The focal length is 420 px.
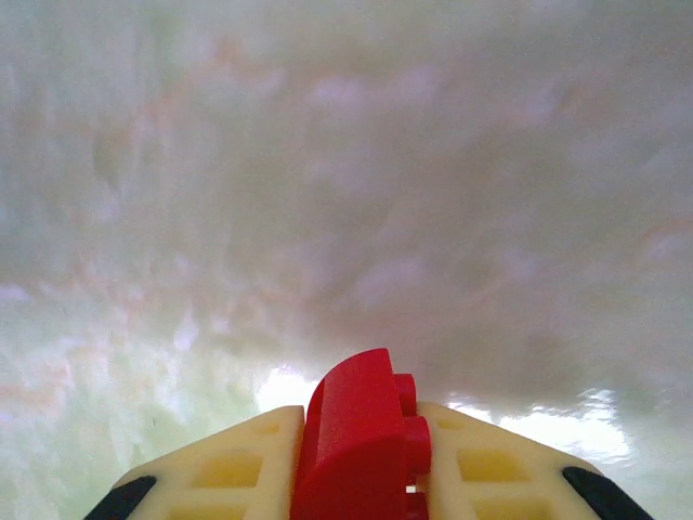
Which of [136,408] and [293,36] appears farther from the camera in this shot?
[136,408]

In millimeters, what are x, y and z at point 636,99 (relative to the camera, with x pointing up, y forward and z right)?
(38, 97, 67)

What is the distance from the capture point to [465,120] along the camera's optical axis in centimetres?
10.9

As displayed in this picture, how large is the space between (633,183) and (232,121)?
0.110m

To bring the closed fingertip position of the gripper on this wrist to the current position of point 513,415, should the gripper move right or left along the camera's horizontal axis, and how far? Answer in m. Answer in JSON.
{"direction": "right", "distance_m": 0.044}

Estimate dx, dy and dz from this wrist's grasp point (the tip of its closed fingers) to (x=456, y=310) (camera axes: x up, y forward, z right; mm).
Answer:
(23, 23, 28)

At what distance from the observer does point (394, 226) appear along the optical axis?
11.8 cm

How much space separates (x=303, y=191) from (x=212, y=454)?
0.076m

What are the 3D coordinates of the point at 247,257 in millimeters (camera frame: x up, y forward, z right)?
(1, 133, -32)

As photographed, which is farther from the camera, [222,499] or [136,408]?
[136,408]

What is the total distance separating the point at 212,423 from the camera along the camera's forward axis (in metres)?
0.146

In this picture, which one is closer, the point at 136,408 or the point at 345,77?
the point at 345,77

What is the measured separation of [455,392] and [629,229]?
62mm

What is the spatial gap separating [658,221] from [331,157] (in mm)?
84

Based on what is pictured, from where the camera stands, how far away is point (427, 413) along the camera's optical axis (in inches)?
3.31

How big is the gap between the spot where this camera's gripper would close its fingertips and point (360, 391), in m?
0.019

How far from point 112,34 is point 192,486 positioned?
0.141 metres

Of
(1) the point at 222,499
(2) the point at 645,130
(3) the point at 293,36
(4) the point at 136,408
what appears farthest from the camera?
(4) the point at 136,408

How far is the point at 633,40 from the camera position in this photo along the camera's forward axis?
0.314 feet

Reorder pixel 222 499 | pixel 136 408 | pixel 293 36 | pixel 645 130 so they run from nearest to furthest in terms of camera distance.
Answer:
pixel 222 499
pixel 645 130
pixel 293 36
pixel 136 408

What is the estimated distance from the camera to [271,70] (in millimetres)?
122

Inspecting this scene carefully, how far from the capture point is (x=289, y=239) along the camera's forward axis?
0.128 metres

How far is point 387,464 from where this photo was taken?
66 millimetres

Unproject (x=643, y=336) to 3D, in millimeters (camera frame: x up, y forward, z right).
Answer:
(-19, 104, 73)

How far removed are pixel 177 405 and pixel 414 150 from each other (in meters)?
0.119

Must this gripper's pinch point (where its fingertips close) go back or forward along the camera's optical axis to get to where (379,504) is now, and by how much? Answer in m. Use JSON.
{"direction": "back", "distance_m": 0.026}

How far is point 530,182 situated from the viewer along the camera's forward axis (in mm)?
106
